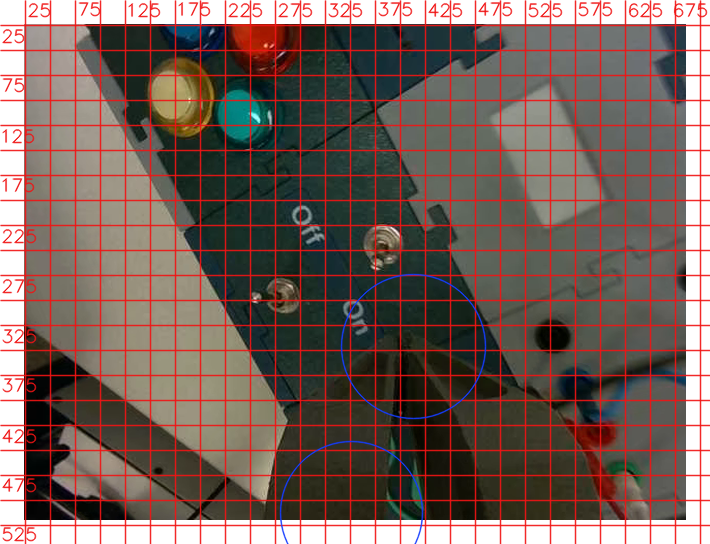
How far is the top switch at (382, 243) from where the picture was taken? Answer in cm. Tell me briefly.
About 18.8 cm.
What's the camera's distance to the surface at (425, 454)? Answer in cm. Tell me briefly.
Somewhere near 11.1 cm.
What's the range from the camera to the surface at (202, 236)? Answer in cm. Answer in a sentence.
It's 21.2 cm away.
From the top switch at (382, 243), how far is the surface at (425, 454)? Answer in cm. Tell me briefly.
approx 9.7 cm
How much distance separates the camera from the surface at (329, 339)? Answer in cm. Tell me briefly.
Around 20.4 cm.
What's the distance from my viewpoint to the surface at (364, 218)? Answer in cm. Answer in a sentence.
That's 18.8 cm.
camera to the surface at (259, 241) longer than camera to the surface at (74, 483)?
No
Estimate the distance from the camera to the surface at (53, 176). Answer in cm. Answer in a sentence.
It's about 33.3 cm away.
